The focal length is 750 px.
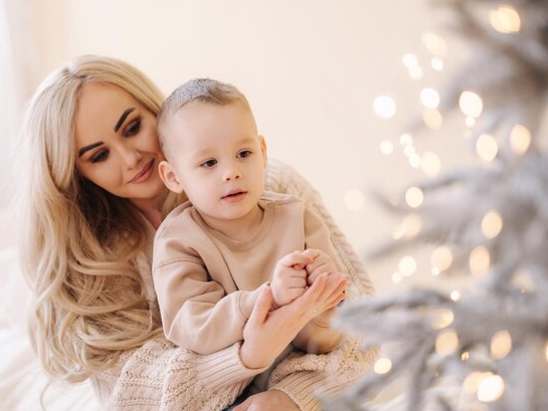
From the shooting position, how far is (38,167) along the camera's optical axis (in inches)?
57.5

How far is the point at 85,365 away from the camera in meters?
1.42

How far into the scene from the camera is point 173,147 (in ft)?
4.20

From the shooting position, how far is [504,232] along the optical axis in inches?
26.8

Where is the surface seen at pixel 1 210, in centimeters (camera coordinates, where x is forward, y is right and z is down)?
(274, -100, 2)

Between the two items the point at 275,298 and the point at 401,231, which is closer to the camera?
the point at 401,231

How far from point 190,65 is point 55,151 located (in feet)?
4.07

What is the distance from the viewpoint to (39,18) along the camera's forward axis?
300 cm

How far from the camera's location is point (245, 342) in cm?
119

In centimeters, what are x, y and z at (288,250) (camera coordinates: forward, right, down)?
(127, 2, 8)

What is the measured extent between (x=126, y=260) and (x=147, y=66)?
1393 mm

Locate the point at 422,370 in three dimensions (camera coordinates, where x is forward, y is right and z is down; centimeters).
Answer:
(75, 15, 17)

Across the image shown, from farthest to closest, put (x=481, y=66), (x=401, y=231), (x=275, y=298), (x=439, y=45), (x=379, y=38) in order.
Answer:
(x=379, y=38) → (x=275, y=298) → (x=439, y=45) → (x=401, y=231) → (x=481, y=66)

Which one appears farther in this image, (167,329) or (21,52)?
(21,52)

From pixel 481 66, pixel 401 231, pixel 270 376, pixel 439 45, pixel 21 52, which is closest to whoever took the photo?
pixel 481 66

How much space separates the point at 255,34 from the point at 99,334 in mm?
1283

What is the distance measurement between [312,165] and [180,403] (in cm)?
125

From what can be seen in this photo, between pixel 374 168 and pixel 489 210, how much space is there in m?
1.56

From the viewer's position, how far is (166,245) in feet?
4.25

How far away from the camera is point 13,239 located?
2404 mm

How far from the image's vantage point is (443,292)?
778mm

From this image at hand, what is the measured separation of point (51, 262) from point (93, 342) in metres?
0.19

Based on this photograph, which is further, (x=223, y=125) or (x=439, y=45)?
(x=223, y=125)
